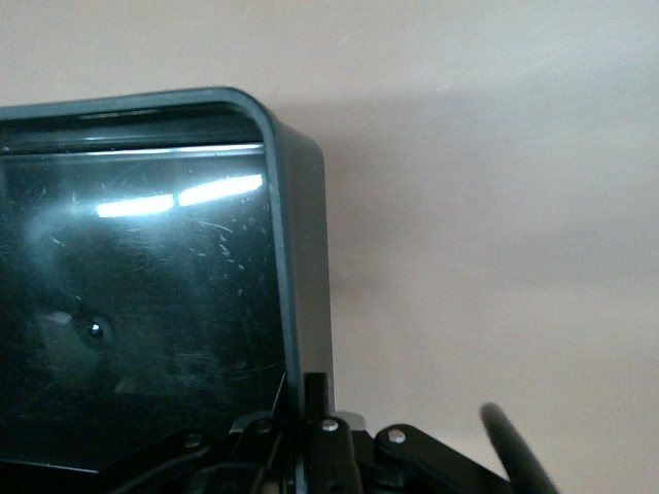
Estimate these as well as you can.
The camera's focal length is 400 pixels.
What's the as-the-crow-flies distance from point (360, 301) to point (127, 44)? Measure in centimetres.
23.5
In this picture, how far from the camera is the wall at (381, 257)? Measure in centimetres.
28.3
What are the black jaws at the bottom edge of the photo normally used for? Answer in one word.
Gripping
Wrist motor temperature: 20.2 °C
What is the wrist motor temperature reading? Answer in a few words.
20.2 °C
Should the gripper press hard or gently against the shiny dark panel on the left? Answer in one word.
Gently
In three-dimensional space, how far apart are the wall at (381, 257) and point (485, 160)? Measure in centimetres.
9.4
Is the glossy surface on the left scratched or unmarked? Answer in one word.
Scratched
